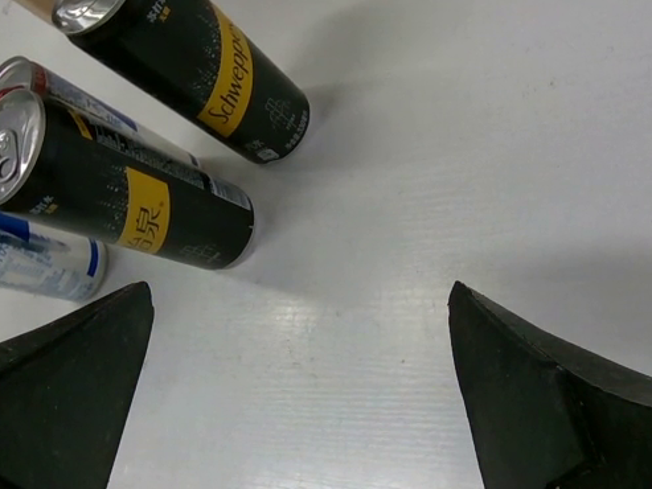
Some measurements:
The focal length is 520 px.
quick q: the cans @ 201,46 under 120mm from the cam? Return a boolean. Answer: False
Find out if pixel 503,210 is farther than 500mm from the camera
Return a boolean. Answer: False
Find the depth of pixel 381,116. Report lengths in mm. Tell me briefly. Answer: Pixel 381,116 sits 305mm from the camera.
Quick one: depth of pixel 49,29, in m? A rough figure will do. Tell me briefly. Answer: The camera sees pixel 49,29 at a depth of 0.53m.
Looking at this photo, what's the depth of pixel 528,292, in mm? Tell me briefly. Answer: Pixel 528,292 appears at a camera distance of 242mm.
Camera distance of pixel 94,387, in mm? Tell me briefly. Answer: Measured from the camera, pixel 94,387 is 112mm away.
